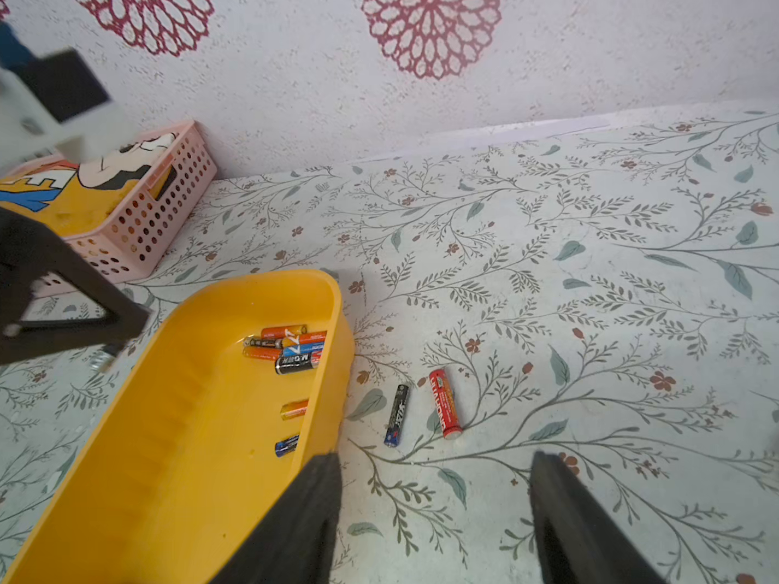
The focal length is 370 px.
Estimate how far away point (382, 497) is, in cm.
24.9
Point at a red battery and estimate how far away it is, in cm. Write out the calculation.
Pixel: (444, 401)
Endpoints: (436, 370), (453, 433)
Apparent size = sqrt((453 - 436)**2 + (433 - 370)**2) = 65 px
True size ~ 4.6 cm
Distance from the camera = focal length * true size / apparent size = 370 * 4.6 / 65 = 26.2 cm
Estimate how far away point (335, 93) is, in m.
0.528
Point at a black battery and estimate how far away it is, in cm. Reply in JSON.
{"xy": [396, 416], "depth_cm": 27.5}
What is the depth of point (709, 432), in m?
0.233
